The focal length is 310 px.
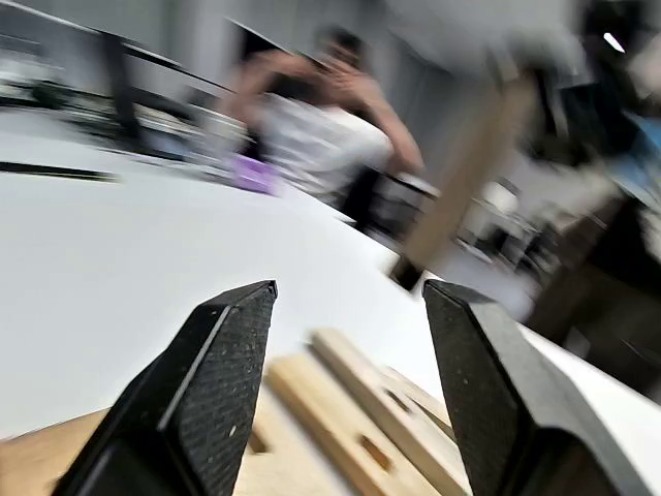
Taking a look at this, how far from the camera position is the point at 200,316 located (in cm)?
7.0

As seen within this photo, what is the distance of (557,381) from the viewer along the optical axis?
0.056 metres

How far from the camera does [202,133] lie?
73.6 cm

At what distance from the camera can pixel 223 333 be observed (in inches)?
2.62

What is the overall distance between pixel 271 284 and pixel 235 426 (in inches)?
1.64

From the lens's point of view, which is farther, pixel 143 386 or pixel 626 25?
pixel 626 25

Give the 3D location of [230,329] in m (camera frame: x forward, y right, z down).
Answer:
(0.070, -0.025, 0.014)

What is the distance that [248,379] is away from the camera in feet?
0.265

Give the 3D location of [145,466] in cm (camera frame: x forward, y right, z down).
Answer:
(4.9, -3.1, 3.1)

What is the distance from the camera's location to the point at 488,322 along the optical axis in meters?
0.066

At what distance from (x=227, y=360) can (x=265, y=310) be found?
27 millimetres

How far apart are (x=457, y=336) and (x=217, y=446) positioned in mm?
57

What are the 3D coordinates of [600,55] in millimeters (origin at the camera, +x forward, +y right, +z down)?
(179, 150, -124)

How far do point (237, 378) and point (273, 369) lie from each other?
18.8 cm

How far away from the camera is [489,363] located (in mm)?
60

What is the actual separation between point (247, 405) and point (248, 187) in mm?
802

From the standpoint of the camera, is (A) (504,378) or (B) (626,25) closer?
(A) (504,378)

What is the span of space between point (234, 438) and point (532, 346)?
6.7 centimetres

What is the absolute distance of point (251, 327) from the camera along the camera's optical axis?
8.2 cm

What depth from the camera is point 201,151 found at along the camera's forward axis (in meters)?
0.749
